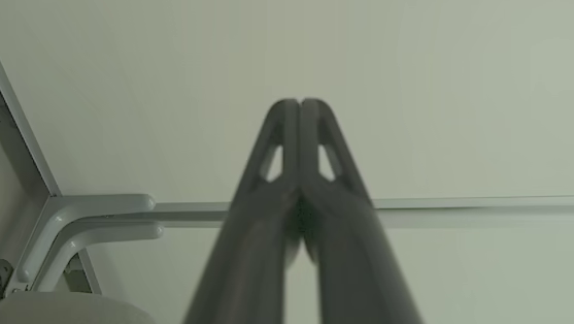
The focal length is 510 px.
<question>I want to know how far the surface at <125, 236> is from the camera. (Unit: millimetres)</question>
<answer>968 millimetres</answer>
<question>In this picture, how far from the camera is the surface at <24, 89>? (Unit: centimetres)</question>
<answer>76.5 centimetres</answer>
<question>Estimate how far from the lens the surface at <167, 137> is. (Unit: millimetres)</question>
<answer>818 millimetres</answer>
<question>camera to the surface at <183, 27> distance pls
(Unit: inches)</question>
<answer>26.8 inches</answer>
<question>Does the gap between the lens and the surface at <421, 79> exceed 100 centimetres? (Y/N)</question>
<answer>N</answer>
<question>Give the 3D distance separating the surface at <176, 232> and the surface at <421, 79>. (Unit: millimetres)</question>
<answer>532 millimetres</answer>
